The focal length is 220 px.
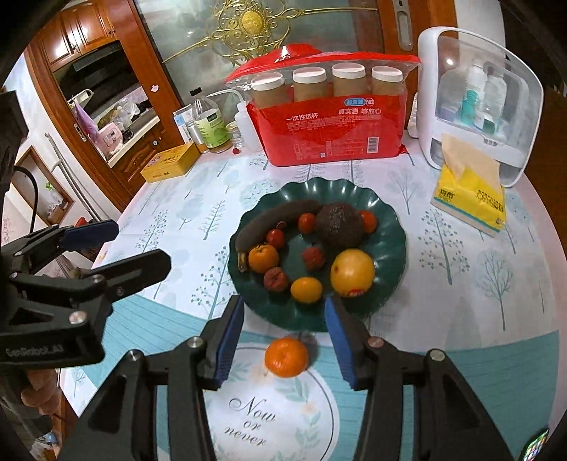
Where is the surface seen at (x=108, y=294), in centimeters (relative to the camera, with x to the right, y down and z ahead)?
(-7.8, 2.3, 7.1)

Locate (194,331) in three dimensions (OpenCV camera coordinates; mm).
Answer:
(-126, 122, 268)

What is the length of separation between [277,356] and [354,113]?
36.7 cm

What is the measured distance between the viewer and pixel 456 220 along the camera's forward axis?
26.5 centimetres

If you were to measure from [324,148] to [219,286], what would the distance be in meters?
0.30

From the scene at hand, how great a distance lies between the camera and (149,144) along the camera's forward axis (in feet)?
4.04

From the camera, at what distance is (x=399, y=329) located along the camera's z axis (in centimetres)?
21.1

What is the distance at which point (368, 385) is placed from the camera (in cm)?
6.3

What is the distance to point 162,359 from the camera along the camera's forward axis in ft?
0.21

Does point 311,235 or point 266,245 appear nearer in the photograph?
point 266,245

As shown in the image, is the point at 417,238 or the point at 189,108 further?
the point at 189,108

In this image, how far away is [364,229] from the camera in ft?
0.82

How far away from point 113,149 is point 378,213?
5.077 ft

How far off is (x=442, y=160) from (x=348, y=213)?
26.4 centimetres

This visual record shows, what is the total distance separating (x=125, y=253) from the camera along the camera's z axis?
1.321 feet

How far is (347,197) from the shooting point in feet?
1.05

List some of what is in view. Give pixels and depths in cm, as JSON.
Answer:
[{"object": "green plate", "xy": [389, 220], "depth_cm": 27.2}]

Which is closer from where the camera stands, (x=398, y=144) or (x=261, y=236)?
(x=261, y=236)
